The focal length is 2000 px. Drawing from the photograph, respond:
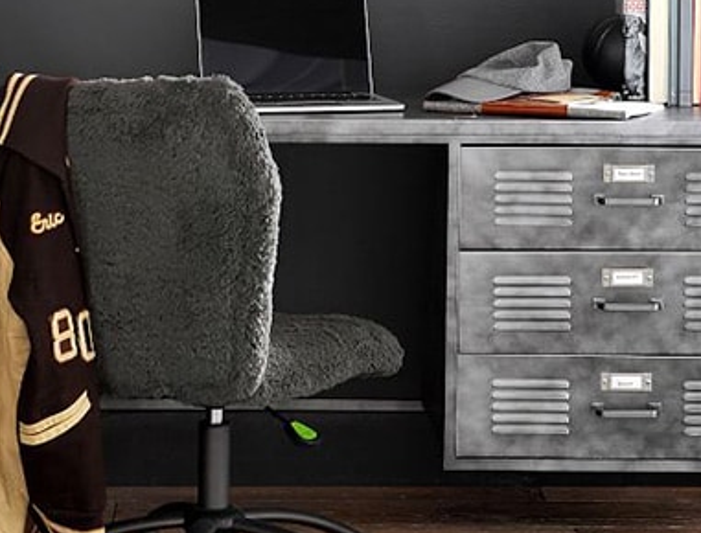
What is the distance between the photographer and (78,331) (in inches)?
115

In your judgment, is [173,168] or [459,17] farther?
[459,17]

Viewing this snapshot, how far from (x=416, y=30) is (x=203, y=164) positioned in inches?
45.4

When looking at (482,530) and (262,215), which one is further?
(482,530)

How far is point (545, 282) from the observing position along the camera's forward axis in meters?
3.48

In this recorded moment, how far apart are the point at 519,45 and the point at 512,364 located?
72 centimetres

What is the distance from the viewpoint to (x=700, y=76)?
368 cm

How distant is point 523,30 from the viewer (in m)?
3.91

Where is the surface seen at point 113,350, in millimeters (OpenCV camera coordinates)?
(-352, 124, 2958)

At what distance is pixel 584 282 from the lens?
3480 millimetres

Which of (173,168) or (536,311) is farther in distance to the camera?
(536,311)

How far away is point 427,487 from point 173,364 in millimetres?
1142

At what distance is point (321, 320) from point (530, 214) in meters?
0.44

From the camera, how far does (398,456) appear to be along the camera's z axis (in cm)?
398

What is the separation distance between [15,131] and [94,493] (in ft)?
1.83

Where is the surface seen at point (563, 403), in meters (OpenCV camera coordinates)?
(0.37, 0.24, 3.51)

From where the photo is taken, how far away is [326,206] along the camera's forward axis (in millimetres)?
3944

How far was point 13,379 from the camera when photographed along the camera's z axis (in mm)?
2994

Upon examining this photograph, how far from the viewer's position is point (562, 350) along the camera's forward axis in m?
3.49

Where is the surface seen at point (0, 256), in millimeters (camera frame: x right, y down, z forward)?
(-517, -15, 2947)

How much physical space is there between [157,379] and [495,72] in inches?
40.0
